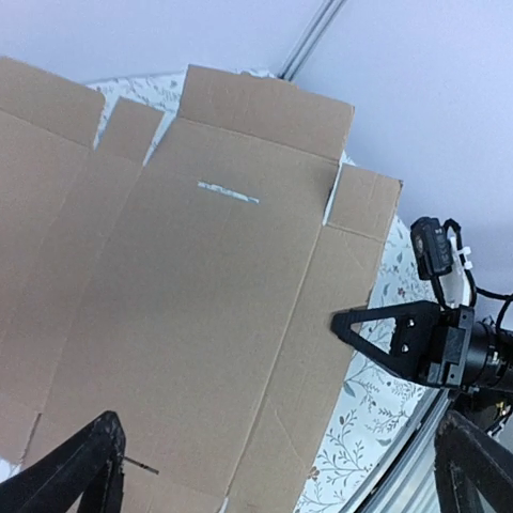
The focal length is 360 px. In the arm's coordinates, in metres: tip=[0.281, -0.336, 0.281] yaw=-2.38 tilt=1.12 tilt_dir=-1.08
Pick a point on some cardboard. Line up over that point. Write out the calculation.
Cardboard: at (165, 293)
Where the gripper would land: (156, 454)
Error right in the picture ≈ -0.015 m, after correcting for the viewing angle (in raw pixels, the point is right of the landing spot)
Error up in the picture ≈ 0.121 m
Picture right, in the arm's axes = (cos(yaw), sin(yaw)) = (cos(-2.38), sin(-2.38)) = (-0.724, -0.690)
Picture up, in the arm's axes = (-sin(yaw), cos(yaw)) = (0.690, -0.724)
Move = error right · picture right + error up · picture up = -0.015 · (-0.724, -0.690) + 0.121 · (0.690, -0.724) = (0.094, -0.077) m
New position = tip + move = (0.281, -0.336) + (0.094, -0.077) = (0.375, -0.413) m
Distance to move = √(0.094² + (-0.077)²) = 0.122 m
Already lined up (within 0.02 m)? 0.122 ≥ 0.02, so no
